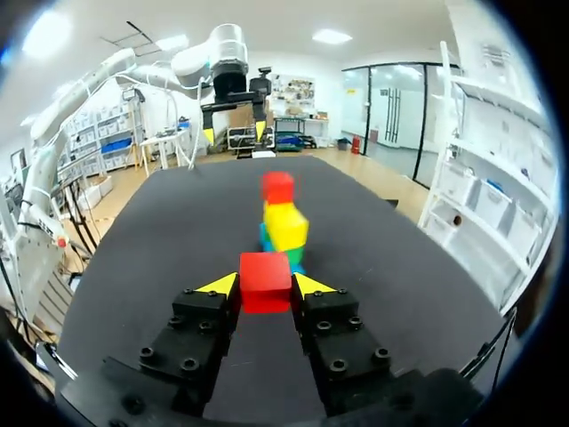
Prompt: How far away does the surface at x=292, y=119 sit from the point where this was shot? Roughly is fine. Use a full sentence.
Response: Looking through the camera, the surface at x=292, y=119 is about 4.1 metres away.

Prompt: depth of the surface at x=421, y=193
Roughly is fine. Use a full sentence.
Response: Measured from the camera, the surface at x=421, y=193 is 2.4 metres away.

Prompt: For my depth test, please say which of the surface at x=161, y=154 and the surface at x=324, y=152 is the farther object. Use a full sentence.
Response: Given the surface at x=161, y=154 and the surface at x=324, y=152, the farther one from the lens is the surface at x=324, y=152.

Prompt: Looking at this photo, what's the depth of the surface at x=141, y=153? Roughly is fine. Use a full sentence.
Response: In camera coordinates, the surface at x=141, y=153 has a depth of 3.3 metres.

Prompt: Which one is more distant from the lens: the surface at x=251, y=51 or the surface at x=220, y=301? Use a full sentence.
Response: Depth comparison of the surface at x=251, y=51 and the surface at x=220, y=301: the farther is the surface at x=251, y=51.

Prompt: how far is the surface at x=292, y=119 from the surface at x=251, y=51 in real life
Roughly is fine. Use a full sentence.
Response: distance from the surface at x=251, y=51 to the surface at x=292, y=119 is roughly 2.0 metres

Prompt: how far away is the surface at x=220, y=301 from the surface at x=161, y=154
Roughly is fine. Use a full sentence.
Response: The distance from the surface at x=161, y=154 to the surface at x=220, y=301 is 3.0 metres.

Prompt: Give me the direct distance from the surface at x=421, y=193 to the surface at x=324, y=152. Roughly is fine. Use a full sentence.
Response: Between the surface at x=421, y=193 and the surface at x=324, y=152, the distance is 2.4 metres.

